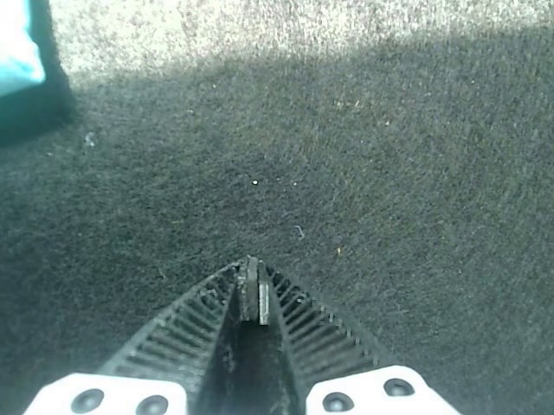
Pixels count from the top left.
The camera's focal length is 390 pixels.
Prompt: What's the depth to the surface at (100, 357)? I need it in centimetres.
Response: It's roughly 12.9 centimetres from the lens.

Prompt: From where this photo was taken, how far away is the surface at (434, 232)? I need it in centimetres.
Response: About 13.3 centimetres.

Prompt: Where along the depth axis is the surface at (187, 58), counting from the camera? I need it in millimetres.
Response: Roughly 124 millimetres.

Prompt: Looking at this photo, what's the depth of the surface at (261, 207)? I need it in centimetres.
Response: Close to 12.9 centimetres.

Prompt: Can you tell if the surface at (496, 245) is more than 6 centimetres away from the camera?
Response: yep

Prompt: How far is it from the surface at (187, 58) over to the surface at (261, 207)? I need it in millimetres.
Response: approx 53 millimetres

